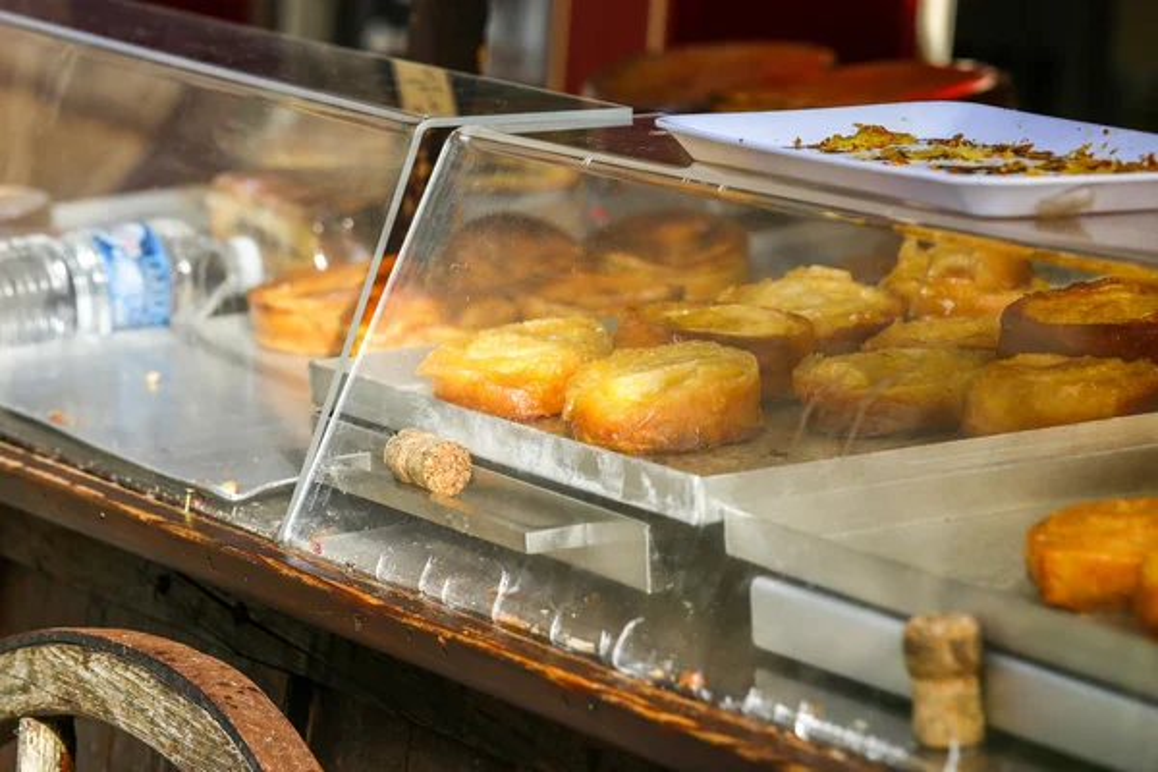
| the golden brown pastry near (666, 398)–point (1039, 506) distance | 17.6 centimetres |
| depth reading for the cork stopper near (944, 680) | 91.5 centimetres |
| the golden brown pastry near (666, 398) depth from viewpoint | 106.1 centimetres |
